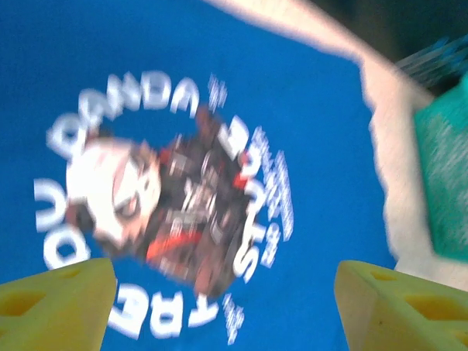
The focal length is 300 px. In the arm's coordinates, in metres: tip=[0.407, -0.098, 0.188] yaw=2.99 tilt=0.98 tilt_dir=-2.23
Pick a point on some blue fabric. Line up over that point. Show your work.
Blue fabric: at (50, 41)
Spot straight below the gripper: (94, 271)
Error right in the image ~ -0.061 m
Error up in the image ~ 0.173 m
Image right, in the arm's axes = (cos(yaw), sin(yaw)) = (cos(2.99), sin(2.99)) = (-0.989, 0.151)
Image up, in the arm's axes = (-sin(yaw), cos(yaw)) = (-0.151, -0.989)
Move = error right * image right + error up * image up = -0.061 * (-0.989, 0.151) + 0.173 * (-0.151, -0.989) = (0.034, -0.180) m
Goal = tip + move = (0.407, -0.098) + (0.034, -0.180) = (0.441, -0.278) m
Distance to move = sqrt(0.034**2 + (-0.180)**2) = 0.183 m
Lined up before moving (within 0.02 m)? 0.183 >= 0.02, so no
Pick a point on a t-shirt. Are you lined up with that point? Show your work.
T-shirt: at (156, 133)
Spot straight below the gripper: (94, 271)
Error right in the image ~ 0.036 m
Error up in the image ~ 0.119 m
Image right, in the arm's axes = (cos(yaw), sin(yaw)) = (cos(2.99), sin(2.99)) = (-0.989, 0.151)
Image up, in the arm's axes = (-sin(yaw), cos(yaw)) = (-0.151, -0.989)
Move = error right * image right + error up * image up = 0.036 * (-0.989, 0.151) + 0.119 * (-0.151, -0.989) = (-0.054, -0.112) m
Goal = tip + move = (0.407, -0.098) + (-0.054, -0.112) = (0.353, -0.210) m
Distance to move = sqrt((-0.054)**2 + (-0.112)**2) = 0.124 m
Lined up (within 0.02 m)? 0.124 >= 0.02, so no
